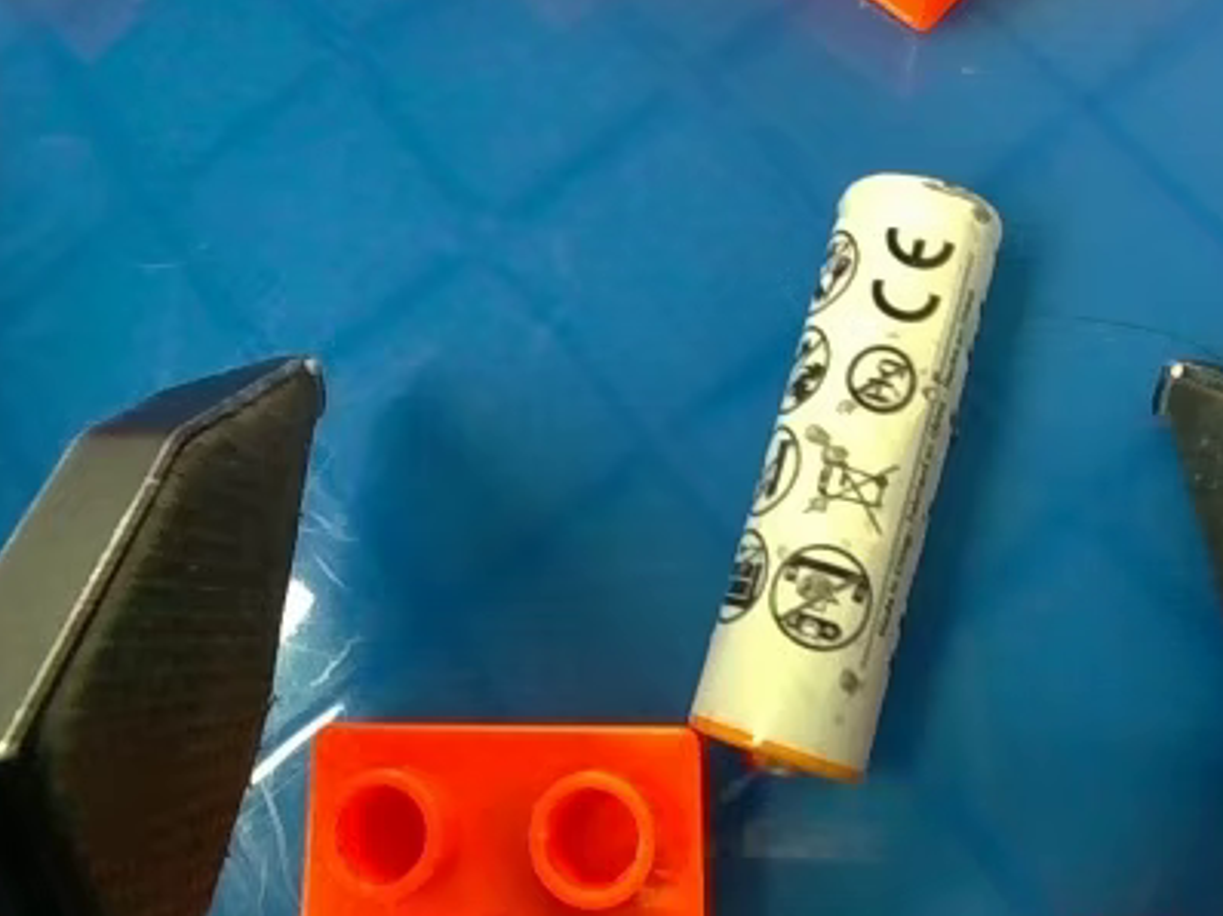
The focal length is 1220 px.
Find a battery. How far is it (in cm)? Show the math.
Location: (849, 474)
Opposite edges: (773, 763), (922, 176)
Span in the image = sqrt((922 - 773)**2 + (763 - 176)**2) = 606 px
Physical span ~ 5.0 cm
Distance = focal length * physical span / span in the image = 1220 * 5.0 / 606 = 10.1 cm
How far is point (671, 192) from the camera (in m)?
0.120
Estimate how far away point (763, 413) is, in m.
0.112
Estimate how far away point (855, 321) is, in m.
0.102
